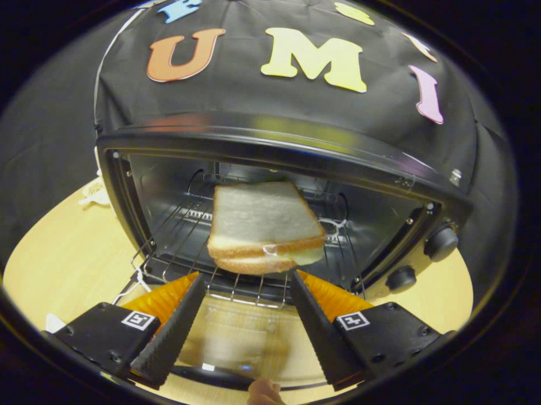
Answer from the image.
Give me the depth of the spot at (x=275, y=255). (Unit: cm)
about 13 cm
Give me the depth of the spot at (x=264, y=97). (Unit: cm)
about 45 cm
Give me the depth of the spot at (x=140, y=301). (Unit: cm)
about 7 cm
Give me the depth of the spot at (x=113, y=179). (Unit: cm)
about 11 cm
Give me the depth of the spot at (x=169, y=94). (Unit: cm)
about 42 cm
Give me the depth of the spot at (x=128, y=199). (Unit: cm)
about 13 cm
